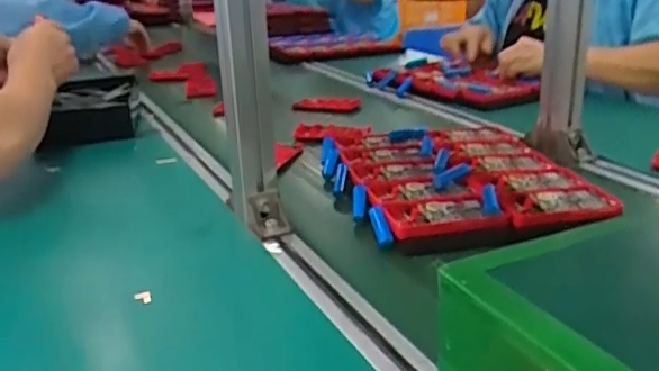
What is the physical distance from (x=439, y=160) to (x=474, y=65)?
0.49m

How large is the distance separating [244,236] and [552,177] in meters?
0.35

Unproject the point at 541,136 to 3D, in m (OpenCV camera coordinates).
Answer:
(0.283, -0.065, 0.865)

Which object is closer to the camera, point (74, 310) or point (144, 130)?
point (74, 310)

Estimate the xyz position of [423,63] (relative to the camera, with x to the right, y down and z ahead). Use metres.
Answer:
(0.185, -0.240, 1.276)

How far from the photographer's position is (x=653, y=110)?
1.18 metres

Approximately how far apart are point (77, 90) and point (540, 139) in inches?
31.51

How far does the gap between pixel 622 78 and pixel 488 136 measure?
1.363 feet

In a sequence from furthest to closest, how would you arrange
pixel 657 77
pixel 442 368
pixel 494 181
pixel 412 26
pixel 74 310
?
pixel 412 26, pixel 657 77, pixel 74 310, pixel 494 181, pixel 442 368

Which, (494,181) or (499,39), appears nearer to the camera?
(494,181)

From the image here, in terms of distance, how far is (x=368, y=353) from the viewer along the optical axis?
0.48 metres

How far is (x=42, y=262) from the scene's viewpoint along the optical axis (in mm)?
825

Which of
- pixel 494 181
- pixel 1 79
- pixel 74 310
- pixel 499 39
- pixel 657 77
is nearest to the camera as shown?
pixel 494 181

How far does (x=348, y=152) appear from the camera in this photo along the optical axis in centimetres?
82.8

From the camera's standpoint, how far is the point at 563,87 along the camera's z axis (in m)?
0.82

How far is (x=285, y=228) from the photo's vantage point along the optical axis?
67.2 cm

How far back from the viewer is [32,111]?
0.78m

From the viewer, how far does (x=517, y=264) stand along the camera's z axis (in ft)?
1.30

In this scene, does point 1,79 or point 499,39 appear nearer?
point 1,79

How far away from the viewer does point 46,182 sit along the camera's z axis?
0.89 m

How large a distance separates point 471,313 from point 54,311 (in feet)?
2.05

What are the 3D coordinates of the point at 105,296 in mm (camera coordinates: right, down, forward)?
(-284, 140, 820)

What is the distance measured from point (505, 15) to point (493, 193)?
2.426ft
